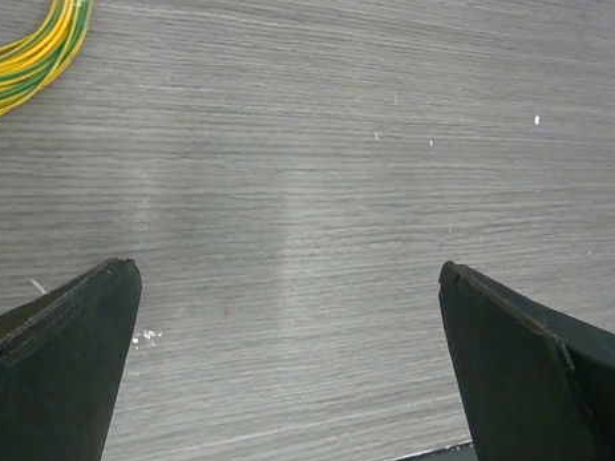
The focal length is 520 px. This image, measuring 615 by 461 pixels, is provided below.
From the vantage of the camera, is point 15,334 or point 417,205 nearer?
point 15,334

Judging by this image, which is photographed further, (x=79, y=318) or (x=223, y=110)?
(x=223, y=110)

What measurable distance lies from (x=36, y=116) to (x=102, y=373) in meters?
0.12

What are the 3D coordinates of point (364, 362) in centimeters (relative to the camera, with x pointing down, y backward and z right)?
(6.8, -27.2, 2.9)

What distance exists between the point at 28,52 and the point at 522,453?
0.20 m

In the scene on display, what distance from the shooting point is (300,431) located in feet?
0.85

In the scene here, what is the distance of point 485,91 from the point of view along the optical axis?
0.957 ft

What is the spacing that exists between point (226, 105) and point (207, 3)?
0.04 m

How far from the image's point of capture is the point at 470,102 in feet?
0.95

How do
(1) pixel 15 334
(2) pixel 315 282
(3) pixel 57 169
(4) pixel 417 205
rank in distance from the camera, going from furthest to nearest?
(4) pixel 417 205 → (2) pixel 315 282 → (3) pixel 57 169 → (1) pixel 15 334

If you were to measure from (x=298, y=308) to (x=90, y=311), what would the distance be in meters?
0.15

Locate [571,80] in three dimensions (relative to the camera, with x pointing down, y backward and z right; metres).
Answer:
(-0.093, -0.319, 0.163)

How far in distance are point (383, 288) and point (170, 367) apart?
0.11 metres

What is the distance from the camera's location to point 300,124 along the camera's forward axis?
24.7cm

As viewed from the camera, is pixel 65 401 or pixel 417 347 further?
pixel 417 347

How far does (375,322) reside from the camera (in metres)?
0.27

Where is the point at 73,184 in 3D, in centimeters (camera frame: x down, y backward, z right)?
(-1.9, -20.9, -9.5)

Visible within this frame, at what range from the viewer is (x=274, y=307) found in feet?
0.82

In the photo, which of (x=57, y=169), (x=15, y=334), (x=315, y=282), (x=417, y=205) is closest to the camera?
(x=15, y=334)

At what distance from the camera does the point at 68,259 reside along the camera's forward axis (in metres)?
0.21

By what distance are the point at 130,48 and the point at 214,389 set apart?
15.4 centimetres

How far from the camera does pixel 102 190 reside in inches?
8.40

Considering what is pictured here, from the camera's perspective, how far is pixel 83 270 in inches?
8.37
